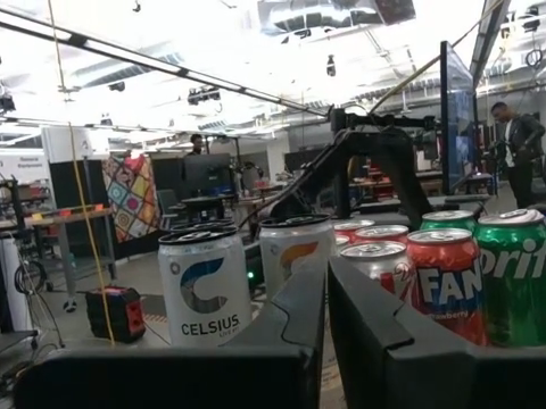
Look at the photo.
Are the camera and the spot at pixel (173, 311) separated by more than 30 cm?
no
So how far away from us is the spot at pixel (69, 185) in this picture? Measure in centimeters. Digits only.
483
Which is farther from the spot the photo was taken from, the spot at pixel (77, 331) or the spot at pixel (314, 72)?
spot at pixel (314, 72)
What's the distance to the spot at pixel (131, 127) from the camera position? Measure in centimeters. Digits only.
549
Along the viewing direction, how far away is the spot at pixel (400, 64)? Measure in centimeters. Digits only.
511
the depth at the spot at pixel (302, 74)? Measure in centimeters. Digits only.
521
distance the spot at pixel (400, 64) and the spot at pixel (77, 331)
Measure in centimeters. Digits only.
498
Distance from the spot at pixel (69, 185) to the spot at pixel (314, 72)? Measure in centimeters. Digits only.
360
